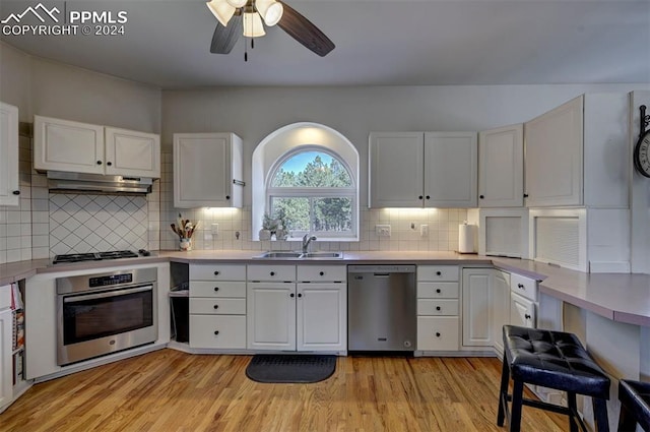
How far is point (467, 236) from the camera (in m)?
3.05
